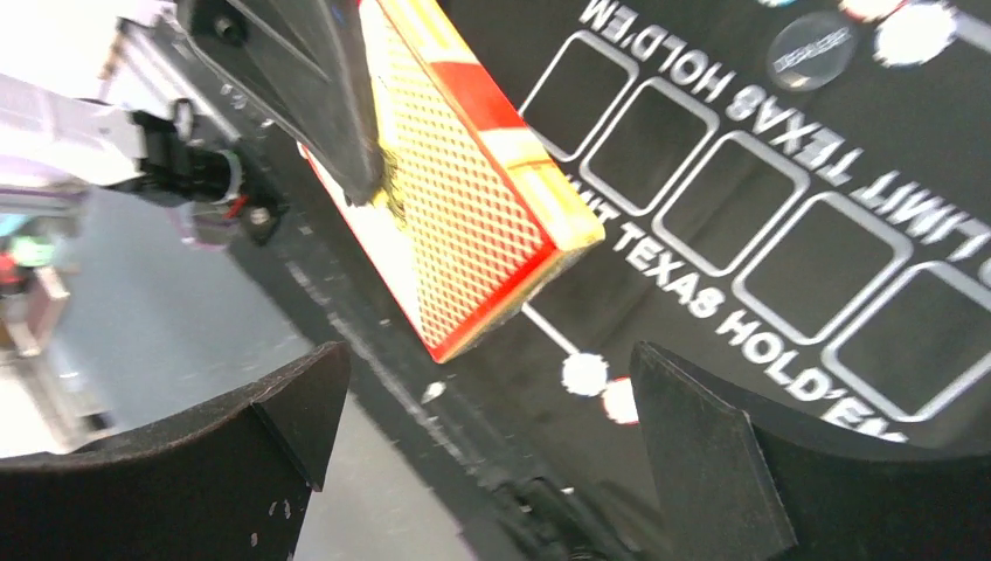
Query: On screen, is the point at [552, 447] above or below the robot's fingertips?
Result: below
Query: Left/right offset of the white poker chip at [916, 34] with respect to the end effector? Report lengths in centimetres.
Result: right: 28.6 centimetres
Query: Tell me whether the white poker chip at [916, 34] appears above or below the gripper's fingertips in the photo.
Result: above
